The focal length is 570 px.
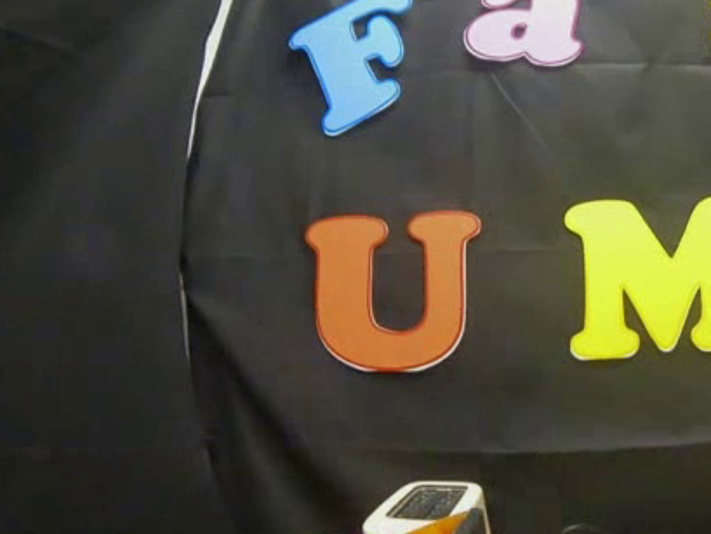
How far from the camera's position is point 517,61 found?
40.06 inches

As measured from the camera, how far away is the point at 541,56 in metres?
1.006

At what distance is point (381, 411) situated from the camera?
96.3cm

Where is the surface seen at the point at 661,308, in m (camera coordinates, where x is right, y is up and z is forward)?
(0.494, -0.080, 0.801)

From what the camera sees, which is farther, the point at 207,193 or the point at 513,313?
the point at 207,193

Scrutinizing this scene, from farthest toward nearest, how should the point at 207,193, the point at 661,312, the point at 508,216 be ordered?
the point at 207,193 → the point at 508,216 → the point at 661,312

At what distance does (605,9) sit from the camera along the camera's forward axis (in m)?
0.967

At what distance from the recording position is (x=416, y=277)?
1.007 m

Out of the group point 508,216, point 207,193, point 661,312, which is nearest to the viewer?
point 661,312

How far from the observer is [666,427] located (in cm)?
75.4

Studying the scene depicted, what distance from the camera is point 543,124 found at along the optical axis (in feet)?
3.185

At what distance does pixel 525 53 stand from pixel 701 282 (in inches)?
24.78

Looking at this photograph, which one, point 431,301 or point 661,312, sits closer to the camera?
point 661,312

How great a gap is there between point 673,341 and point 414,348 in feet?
1.466

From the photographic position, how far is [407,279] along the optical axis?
1.012 metres

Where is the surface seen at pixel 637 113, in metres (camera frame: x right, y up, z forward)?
(0.501, 0.336, 0.904)

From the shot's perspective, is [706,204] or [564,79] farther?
[564,79]

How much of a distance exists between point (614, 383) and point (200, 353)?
0.808m

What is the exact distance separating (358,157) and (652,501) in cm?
89.7

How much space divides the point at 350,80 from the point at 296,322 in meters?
0.568

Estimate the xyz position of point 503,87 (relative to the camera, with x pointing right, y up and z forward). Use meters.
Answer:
(0.264, 0.398, 1.016)

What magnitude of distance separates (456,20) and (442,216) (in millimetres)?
507

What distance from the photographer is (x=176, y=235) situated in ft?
3.731
